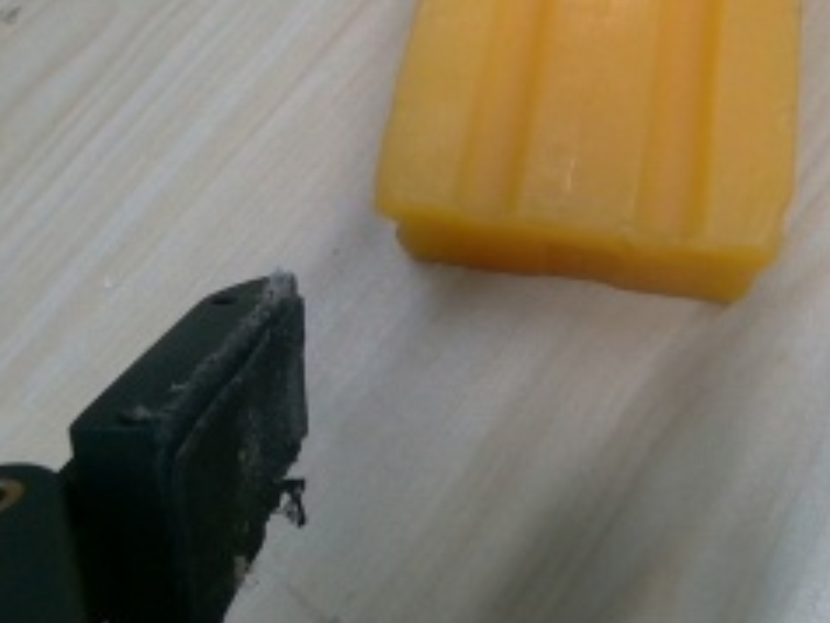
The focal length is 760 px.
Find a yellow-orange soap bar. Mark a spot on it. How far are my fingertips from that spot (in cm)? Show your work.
Where the fingertips would meet: pixel (580, 316), depth ≈ 11.2 cm
Yellow-orange soap bar: pixel (590, 138), depth ≈ 12.9 cm
Forward = object depth - fingertip depth = 12.9 - 11.2 = 1.7 cm
Right of the fingertips ≈ 0.3 cm
Down from the fingertips ≈ -2.9 cm
Total distance = √(forward² + right² + down²) = √(1.7² + 0.3² + (-2.9)²) = 3.4 cm
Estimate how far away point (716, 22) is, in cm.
13.5
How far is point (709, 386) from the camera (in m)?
0.14
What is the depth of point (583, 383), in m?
0.15
